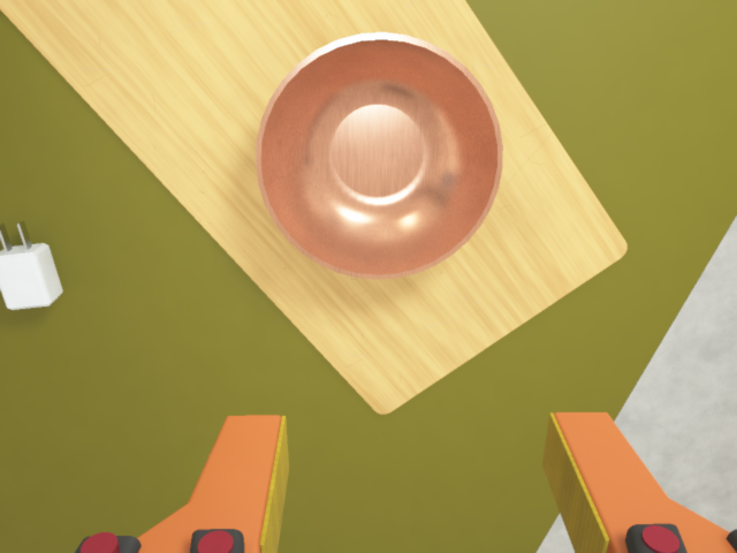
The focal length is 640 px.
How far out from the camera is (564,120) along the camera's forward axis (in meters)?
0.387

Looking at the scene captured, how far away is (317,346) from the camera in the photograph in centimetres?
44.0

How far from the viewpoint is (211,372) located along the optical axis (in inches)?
17.67

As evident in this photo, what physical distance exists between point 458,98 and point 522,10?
6.4 centimetres

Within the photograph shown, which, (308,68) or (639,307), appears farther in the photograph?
(639,307)

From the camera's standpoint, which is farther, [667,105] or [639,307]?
[639,307]

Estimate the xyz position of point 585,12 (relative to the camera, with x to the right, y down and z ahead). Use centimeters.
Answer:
(12.4, -15.1, 36.5)

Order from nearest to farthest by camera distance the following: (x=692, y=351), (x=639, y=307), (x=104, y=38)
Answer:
(x=104, y=38) < (x=639, y=307) < (x=692, y=351)

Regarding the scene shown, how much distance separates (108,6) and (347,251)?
0.192 metres

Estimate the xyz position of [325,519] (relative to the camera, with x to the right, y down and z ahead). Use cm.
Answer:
(-3.4, 19.0, 50.0)

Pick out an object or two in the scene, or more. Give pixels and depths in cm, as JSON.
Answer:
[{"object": "bowl", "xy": [379, 156], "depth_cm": 38.7}, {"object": "charger", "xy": [27, 272], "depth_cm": 39.4}]

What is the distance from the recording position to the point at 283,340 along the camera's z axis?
1.444 feet

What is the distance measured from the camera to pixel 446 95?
0.362 metres

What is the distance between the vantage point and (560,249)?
417 millimetres

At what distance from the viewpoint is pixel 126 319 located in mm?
432

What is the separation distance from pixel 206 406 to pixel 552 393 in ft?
0.816

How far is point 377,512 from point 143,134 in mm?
325

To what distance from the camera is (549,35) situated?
1.210ft
